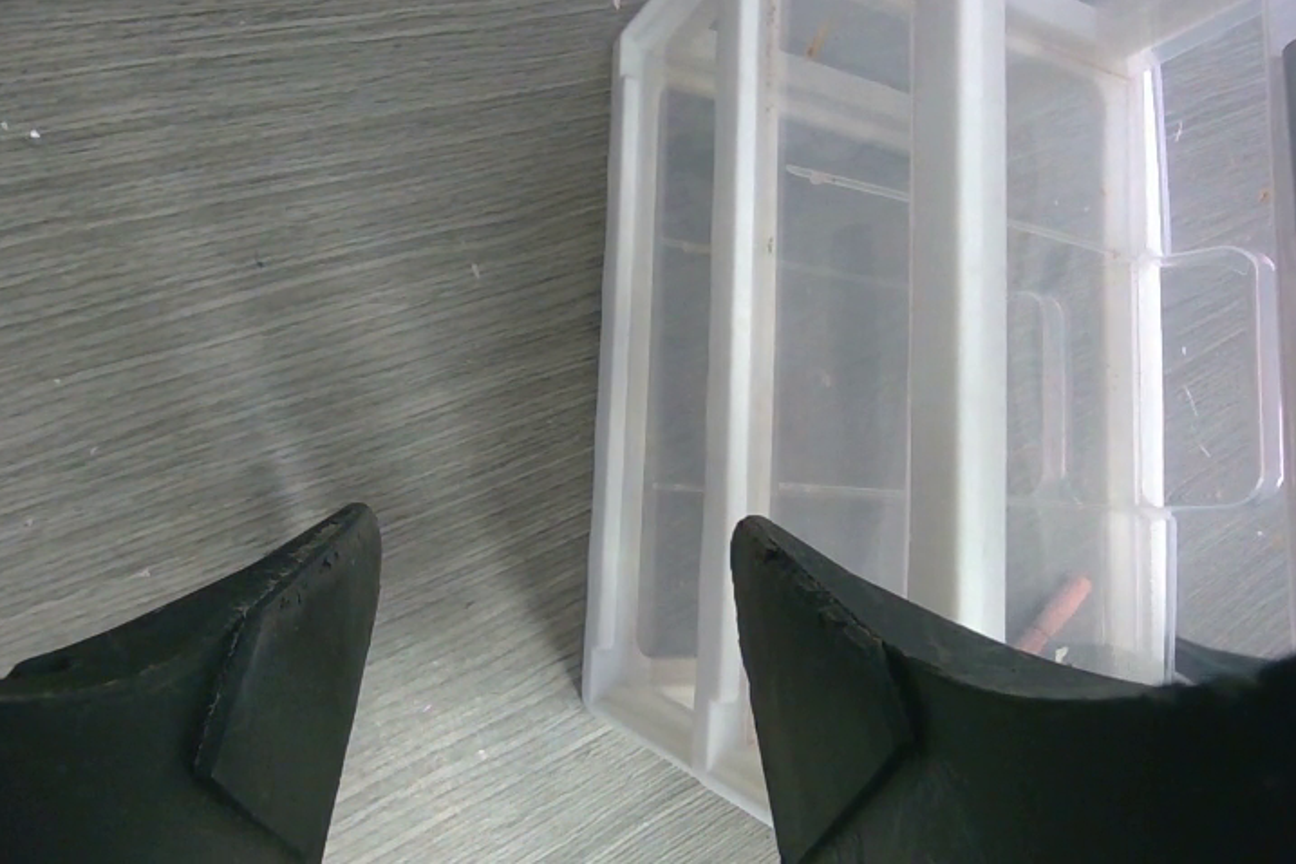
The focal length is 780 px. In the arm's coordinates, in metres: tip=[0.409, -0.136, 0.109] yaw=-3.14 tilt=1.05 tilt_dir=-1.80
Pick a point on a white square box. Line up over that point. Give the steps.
White square box: pixel (949, 304)
Spot straight below the gripper: (441, 533)
Offset right in the picture ≈ 0.054 m
Offset up in the picture ≈ 0.036 m
Picture right, in the arm's axes = (cos(yaw), sin(yaw)) = (cos(-3.14), sin(-3.14)) = (-1.000, -0.002)
Picture up, in the arm's axes = (-sin(yaw), cos(yaw)) = (0.002, -1.000)
Move = offset right * picture right + offset up * picture up = 0.054 * (-1.000, -0.002) + 0.036 * (0.002, -1.000) = (-0.054, -0.036) m
Target = tip + move = (0.409, -0.136) + (-0.054, -0.036) = (0.355, -0.172) m
Distance to move = sqrt((-0.054)^2 + (-0.036)^2) = 0.065 m
Lined up to begin with (within 0.02 m)? 0.065 >= 0.02, so no
